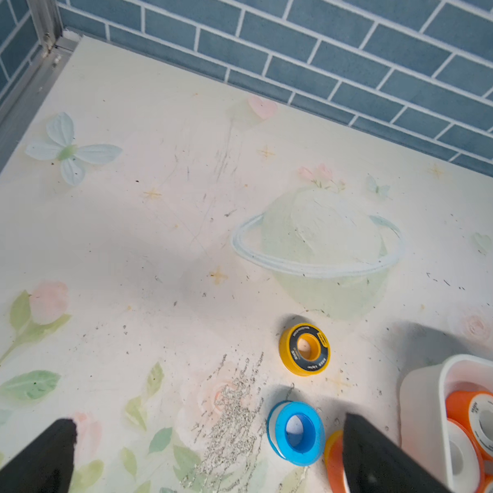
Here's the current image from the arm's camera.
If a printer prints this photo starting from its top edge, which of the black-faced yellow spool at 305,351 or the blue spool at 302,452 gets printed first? the black-faced yellow spool
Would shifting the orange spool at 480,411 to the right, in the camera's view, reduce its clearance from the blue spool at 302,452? no
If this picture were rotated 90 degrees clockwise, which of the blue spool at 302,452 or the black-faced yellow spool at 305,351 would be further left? the blue spool
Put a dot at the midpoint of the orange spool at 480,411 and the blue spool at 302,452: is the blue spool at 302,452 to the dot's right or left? left
